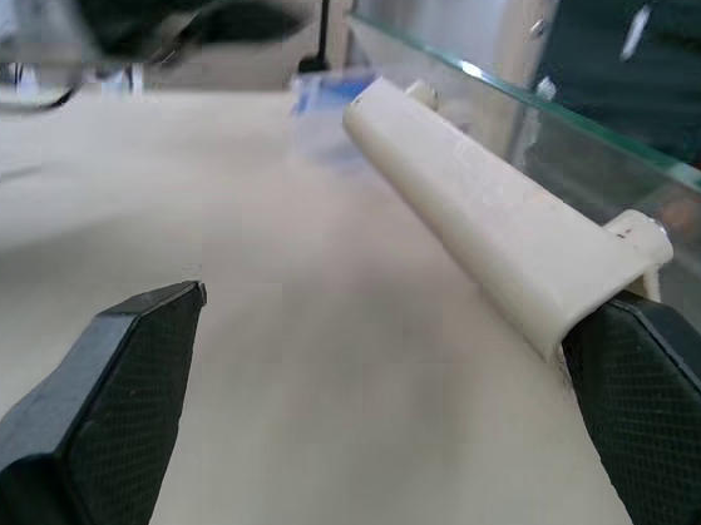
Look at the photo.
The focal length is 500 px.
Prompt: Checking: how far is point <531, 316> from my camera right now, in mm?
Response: 88

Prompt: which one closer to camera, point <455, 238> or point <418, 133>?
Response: point <455, 238>

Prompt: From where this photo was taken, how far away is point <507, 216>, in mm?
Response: 102

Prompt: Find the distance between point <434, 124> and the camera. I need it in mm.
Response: 138

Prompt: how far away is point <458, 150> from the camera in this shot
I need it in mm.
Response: 125

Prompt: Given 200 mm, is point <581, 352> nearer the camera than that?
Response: Yes

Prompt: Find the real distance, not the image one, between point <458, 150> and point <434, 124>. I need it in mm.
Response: 17

